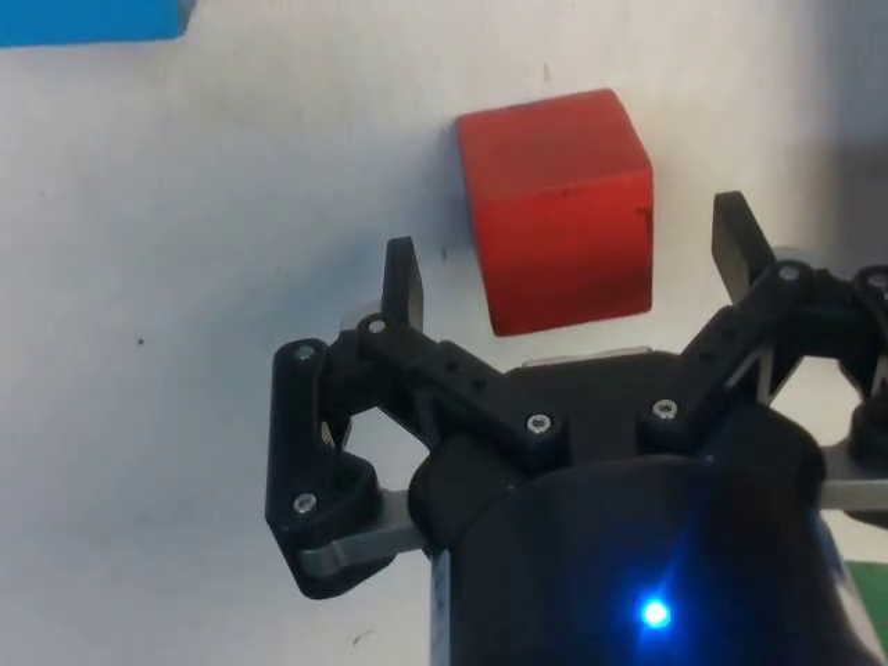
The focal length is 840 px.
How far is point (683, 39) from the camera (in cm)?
24.7
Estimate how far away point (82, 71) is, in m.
0.239
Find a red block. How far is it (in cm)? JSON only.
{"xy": [558, 208], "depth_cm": 22.0}
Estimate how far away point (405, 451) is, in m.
0.355
